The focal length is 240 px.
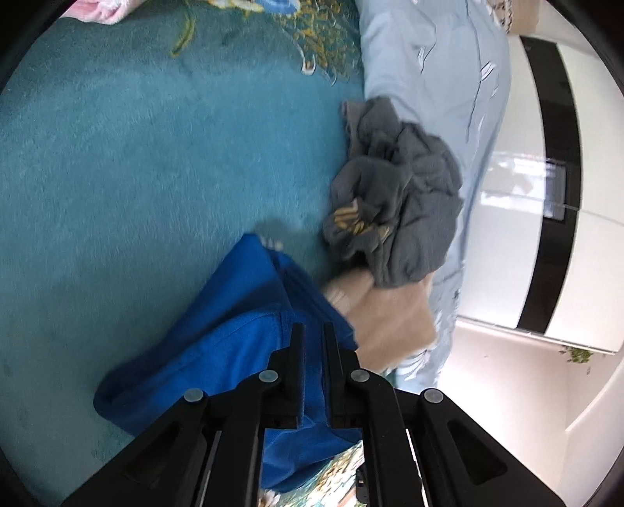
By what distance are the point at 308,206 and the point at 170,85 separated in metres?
0.208

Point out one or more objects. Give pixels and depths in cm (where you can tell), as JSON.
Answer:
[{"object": "blue garment", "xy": [218, 351]}, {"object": "fuzzy beige sweater", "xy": [390, 312], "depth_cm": 39.1}, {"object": "crumpled grey garment", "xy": [401, 203], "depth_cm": 32.5}, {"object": "plush teal floral blanket", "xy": [136, 156], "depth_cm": 13.3}]

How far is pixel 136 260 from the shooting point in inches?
6.00

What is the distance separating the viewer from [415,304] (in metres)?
0.409

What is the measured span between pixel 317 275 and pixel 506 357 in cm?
193.9

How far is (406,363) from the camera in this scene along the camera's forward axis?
60.0 cm

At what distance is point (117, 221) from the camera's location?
134mm

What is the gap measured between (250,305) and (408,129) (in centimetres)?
33.8

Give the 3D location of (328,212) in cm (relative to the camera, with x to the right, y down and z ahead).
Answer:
(2.4, -7.5, 31.0)

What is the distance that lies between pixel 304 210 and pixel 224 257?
116 millimetres

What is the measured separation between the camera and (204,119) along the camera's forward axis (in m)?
0.166

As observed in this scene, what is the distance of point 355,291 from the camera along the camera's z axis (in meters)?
0.318

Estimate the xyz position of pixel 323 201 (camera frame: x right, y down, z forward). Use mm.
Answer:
(17, -87, 300)

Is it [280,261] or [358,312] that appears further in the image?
[358,312]

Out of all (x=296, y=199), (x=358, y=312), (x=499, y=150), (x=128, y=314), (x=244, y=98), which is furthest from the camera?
(x=499, y=150)

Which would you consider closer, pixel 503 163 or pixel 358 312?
pixel 358 312

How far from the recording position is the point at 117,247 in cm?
13.8

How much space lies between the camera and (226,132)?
0.185 m
